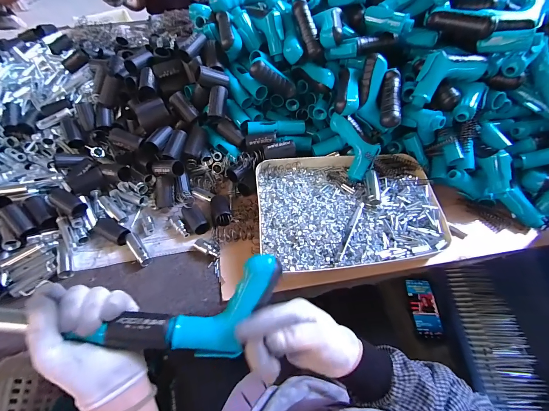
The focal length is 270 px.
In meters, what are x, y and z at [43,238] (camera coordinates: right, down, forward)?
(-0.440, 0.063, 0.513)

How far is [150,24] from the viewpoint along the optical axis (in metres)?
1.073

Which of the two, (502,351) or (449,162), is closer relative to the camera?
(449,162)

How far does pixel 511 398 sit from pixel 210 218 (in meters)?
0.719

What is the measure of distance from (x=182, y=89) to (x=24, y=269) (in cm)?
45.1

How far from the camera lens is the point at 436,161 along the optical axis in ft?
1.752

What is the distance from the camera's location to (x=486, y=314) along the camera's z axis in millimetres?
633

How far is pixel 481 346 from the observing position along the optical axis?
602mm

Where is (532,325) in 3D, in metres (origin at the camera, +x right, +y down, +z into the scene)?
(0.680, 0.317, 0.711)

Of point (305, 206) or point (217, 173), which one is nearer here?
point (305, 206)

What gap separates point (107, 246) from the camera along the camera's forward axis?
1.702ft

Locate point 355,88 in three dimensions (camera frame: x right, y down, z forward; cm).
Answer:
(14.9, -21.6, 50.1)

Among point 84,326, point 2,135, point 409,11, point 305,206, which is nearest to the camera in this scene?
point 84,326

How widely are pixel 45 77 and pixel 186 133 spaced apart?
0.482m

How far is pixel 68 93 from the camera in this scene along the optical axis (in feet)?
2.210

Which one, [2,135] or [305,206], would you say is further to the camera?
[2,135]

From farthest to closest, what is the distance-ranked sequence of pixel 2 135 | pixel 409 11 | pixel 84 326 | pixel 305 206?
pixel 2 135 → pixel 409 11 → pixel 305 206 → pixel 84 326

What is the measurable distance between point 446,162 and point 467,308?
0.380 metres

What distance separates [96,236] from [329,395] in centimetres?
53.3

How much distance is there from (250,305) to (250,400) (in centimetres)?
33.9

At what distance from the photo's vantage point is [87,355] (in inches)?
10.48

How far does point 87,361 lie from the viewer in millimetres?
265

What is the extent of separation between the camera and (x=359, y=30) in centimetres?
56.7
